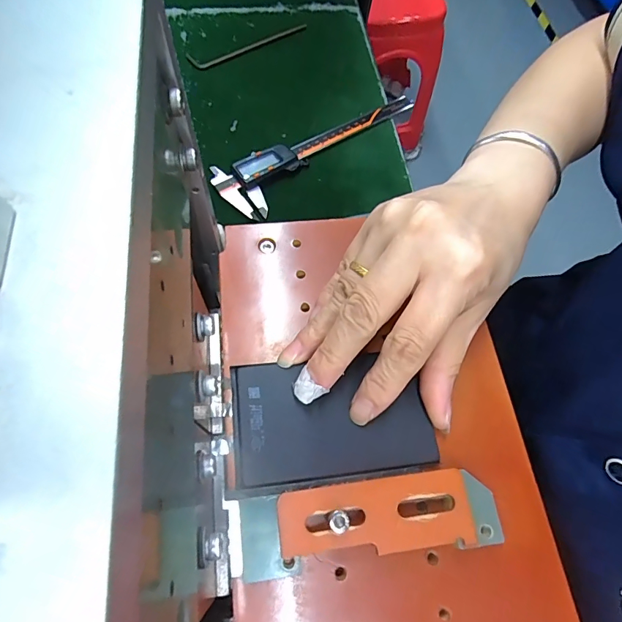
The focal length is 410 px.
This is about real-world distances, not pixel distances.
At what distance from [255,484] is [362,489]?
0.045m

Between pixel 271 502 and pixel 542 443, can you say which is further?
pixel 542 443

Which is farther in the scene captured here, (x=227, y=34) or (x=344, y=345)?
(x=227, y=34)

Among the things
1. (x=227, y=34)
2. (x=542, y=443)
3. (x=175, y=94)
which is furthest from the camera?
(x=227, y=34)

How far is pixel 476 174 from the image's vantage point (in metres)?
0.211

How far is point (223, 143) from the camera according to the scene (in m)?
0.406

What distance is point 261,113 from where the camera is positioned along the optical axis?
428mm

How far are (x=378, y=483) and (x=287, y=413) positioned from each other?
0.161 ft

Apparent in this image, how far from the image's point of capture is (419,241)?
0.163 m

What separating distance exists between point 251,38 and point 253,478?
1.616 ft

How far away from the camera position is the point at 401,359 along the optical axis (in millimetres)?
172

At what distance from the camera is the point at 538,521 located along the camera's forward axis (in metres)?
0.182

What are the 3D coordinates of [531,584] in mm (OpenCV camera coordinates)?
(93, 115, 172)

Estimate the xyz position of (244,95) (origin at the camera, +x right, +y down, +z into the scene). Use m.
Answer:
(-0.071, -0.230, 0.437)

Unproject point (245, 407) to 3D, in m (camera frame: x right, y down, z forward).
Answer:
(-0.030, 0.045, 0.188)

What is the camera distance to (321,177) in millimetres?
397

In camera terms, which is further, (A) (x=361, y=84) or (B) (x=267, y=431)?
(A) (x=361, y=84)

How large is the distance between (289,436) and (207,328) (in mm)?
60

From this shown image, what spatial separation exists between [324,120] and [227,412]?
350mm

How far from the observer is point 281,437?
18.3 cm

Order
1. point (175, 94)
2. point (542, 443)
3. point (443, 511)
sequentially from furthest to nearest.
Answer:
point (542, 443) > point (443, 511) > point (175, 94)

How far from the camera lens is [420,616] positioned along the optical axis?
0.165 metres

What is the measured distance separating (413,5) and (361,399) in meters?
1.269
